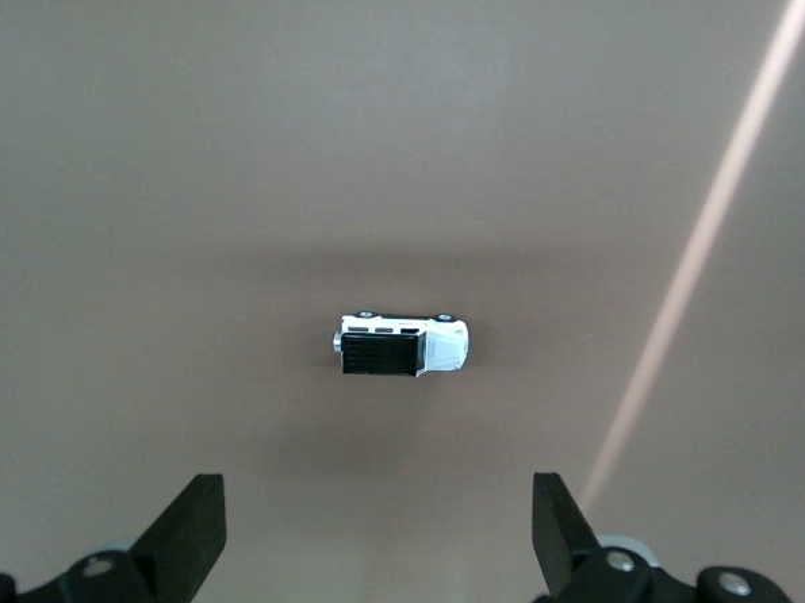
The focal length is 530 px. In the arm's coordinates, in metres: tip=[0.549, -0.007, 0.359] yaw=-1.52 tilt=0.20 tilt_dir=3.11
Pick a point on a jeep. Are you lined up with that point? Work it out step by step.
Jeep: pixel (402, 345)
Going straight down, the gripper lands at: (407, 244)
Error right in the picture ~ -0.005 m
Error up in the picture ~ -0.086 m
Picture right, in the arm's axes = (cos(yaw), sin(yaw)) = (cos(-1.52), sin(-1.52)) = (0.051, -0.999)
Picture up, in the arm's axes = (-sin(yaw), cos(yaw)) = (0.999, 0.051)
Move = error right * picture right + error up * picture up = -0.005 * (0.051, -0.999) + (-0.086) * (0.999, 0.051) = (-0.086, 0.001) m
New position = tip + move = (0.549, -0.007) + (-0.086, 0.001) = (0.463, -0.006) m
Distance to move = sqrt((-0.086)**2 + 0.001**2) = 0.086 m
Lined up (within 0.02 m)? 0.086 >= 0.02, so no
